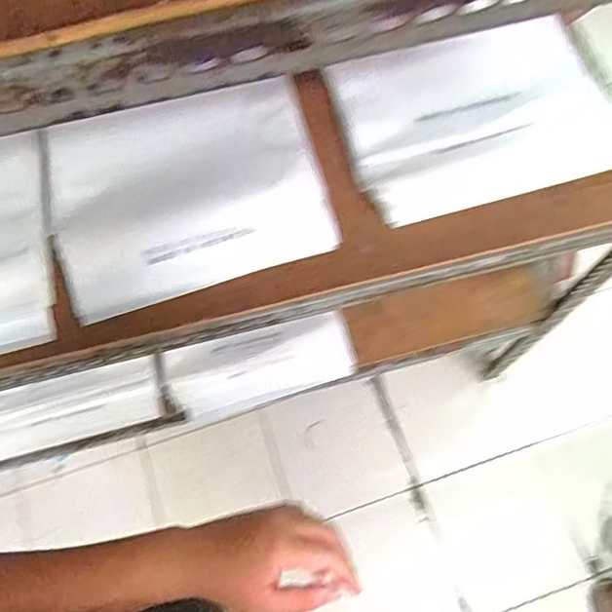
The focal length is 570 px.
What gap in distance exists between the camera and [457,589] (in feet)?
4.163

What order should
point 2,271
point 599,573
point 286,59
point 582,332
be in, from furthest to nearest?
point 582,332 → point 599,573 → point 2,271 → point 286,59

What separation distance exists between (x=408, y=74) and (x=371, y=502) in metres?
0.978

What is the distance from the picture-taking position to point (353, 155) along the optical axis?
2.308 feet

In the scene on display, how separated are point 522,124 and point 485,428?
0.893m

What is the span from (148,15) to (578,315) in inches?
57.74

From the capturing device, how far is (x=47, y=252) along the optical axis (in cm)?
66.2

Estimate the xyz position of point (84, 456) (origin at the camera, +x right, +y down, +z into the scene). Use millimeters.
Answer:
(-536, 364, 1374)

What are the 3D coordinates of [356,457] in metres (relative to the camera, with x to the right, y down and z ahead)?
(0.123, 0.371, 1.393)

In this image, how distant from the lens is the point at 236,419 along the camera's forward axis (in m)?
1.431

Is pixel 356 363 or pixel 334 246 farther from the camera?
pixel 356 363

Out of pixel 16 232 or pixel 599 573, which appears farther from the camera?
pixel 599 573

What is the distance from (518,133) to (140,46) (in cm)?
54.2

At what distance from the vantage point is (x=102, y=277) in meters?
0.649

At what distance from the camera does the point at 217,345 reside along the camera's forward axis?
1.014 meters

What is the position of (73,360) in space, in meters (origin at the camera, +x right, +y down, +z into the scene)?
(-0.262, 0.061, 0.642)

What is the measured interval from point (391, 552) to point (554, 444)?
0.476 meters

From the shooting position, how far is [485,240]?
0.679 metres

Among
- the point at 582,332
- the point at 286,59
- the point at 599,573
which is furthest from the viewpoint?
the point at 582,332

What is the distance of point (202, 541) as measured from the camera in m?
0.478

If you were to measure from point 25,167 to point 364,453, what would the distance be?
100.4 centimetres

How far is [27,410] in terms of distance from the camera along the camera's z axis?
0.984m

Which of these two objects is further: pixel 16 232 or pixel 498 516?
pixel 498 516
